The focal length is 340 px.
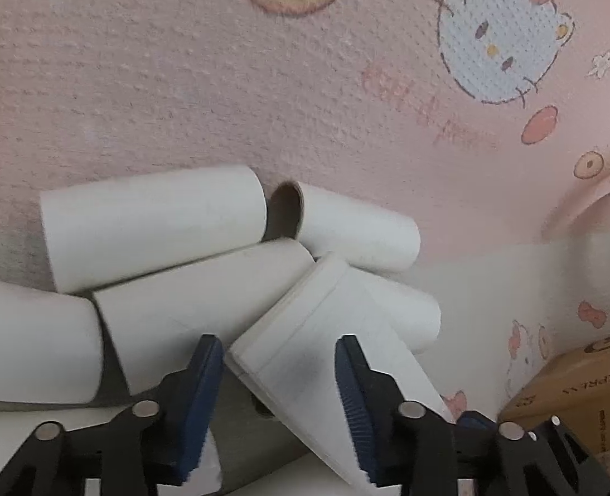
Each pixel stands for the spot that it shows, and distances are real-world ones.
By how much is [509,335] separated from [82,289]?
443mm

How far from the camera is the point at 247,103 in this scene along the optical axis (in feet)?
0.537

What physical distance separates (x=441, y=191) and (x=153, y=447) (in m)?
0.336

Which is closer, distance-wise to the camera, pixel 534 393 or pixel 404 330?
pixel 404 330

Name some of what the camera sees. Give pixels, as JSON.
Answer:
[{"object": "brown cardboard box", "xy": [592, 388]}]

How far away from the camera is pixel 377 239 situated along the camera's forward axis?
0.651 ft

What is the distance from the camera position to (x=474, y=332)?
0.320m

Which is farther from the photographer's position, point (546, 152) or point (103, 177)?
point (546, 152)

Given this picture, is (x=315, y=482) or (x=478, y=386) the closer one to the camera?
(x=315, y=482)

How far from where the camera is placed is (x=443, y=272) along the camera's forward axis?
1.044 feet

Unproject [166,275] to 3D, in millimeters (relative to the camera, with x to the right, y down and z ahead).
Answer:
(-54, 11, 127)

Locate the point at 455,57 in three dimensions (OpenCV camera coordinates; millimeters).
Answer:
(110, -137, 203)

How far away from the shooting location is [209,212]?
0.139 metres

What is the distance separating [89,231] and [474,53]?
0.881ft

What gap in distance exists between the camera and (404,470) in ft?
0.206

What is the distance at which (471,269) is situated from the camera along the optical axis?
1.177ft

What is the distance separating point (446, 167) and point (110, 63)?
0.289 m

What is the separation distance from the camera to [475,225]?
40.1 cm
